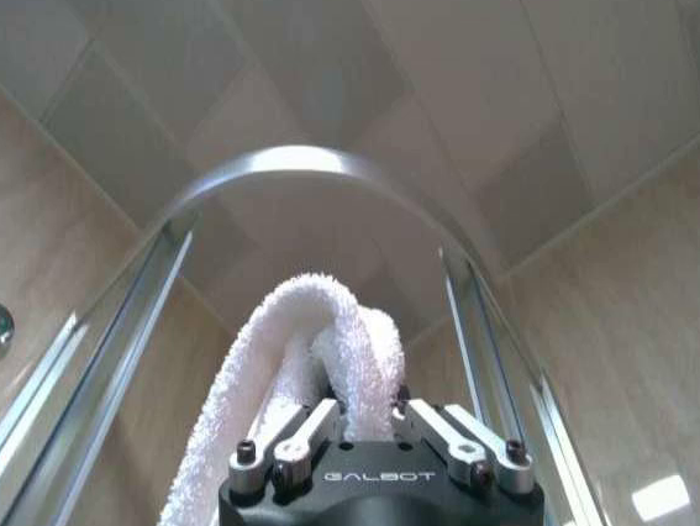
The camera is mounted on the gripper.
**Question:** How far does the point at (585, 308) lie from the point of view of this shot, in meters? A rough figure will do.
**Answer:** roughly 1.08 meters

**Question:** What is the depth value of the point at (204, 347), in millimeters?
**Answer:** roughly 1317 millimeters

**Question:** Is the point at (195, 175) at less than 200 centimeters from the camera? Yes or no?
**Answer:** yes

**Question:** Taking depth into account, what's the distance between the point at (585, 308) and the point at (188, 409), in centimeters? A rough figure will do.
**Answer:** roughly 114 centimeters

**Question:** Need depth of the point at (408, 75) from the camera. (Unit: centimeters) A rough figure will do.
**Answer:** roughly 106 centimeters

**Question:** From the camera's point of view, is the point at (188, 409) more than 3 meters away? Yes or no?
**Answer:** no

